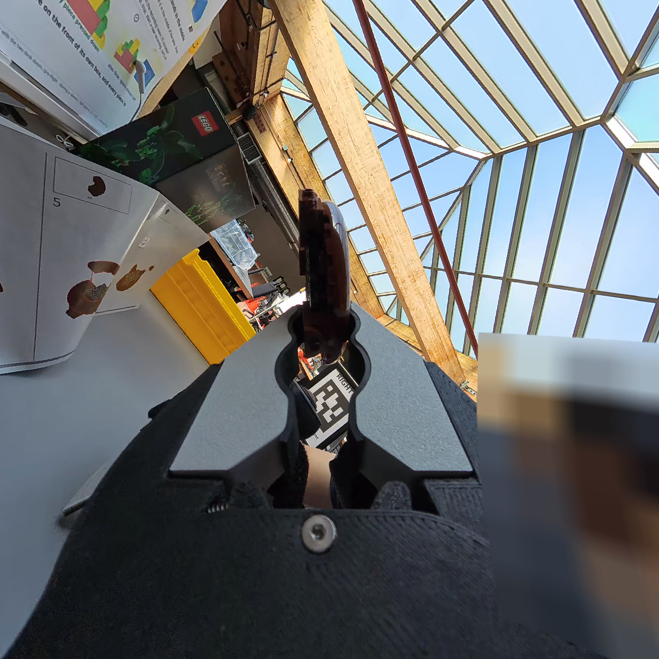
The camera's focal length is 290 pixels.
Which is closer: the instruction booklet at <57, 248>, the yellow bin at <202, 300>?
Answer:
The instruction booklet.
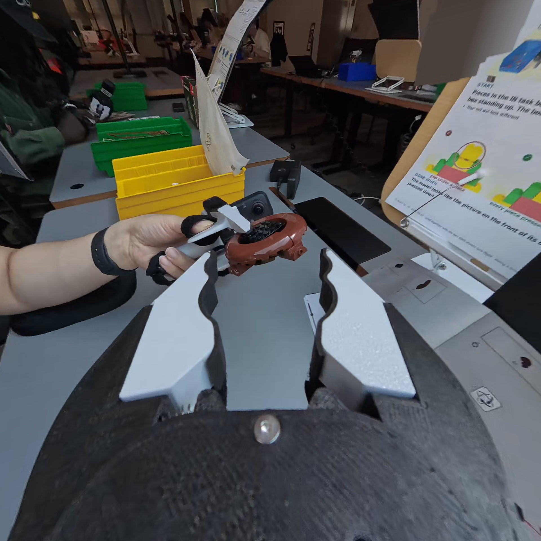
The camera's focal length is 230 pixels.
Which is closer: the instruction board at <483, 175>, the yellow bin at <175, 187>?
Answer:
The instruction board.
